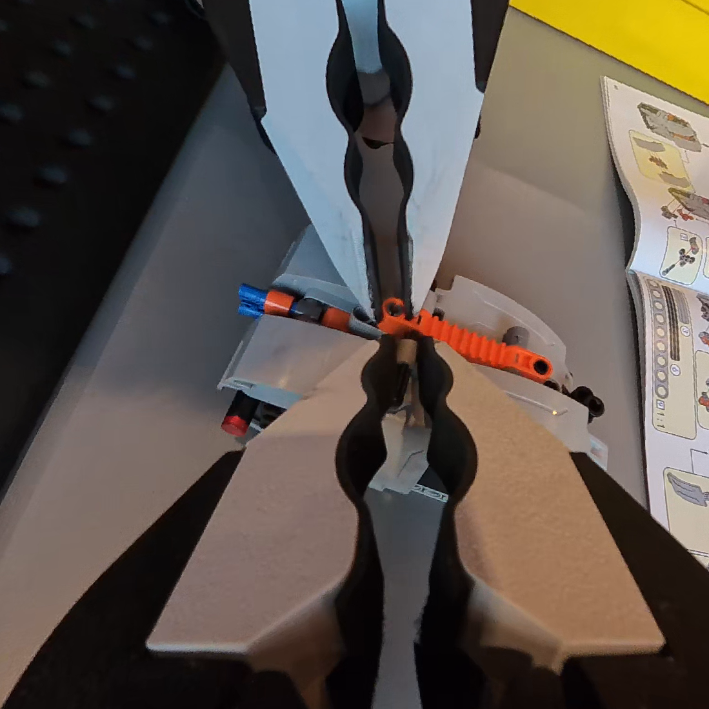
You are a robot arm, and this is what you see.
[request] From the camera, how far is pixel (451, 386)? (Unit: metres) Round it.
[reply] 0.11 metres
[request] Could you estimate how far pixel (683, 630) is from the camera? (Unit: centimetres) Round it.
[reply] 6 centimetres
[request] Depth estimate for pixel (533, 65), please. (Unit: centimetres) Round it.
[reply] 36 centimetres
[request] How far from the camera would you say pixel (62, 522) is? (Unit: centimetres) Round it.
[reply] 17 centimetres
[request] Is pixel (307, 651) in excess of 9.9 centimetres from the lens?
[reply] Nope
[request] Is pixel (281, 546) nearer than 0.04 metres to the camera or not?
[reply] Nope
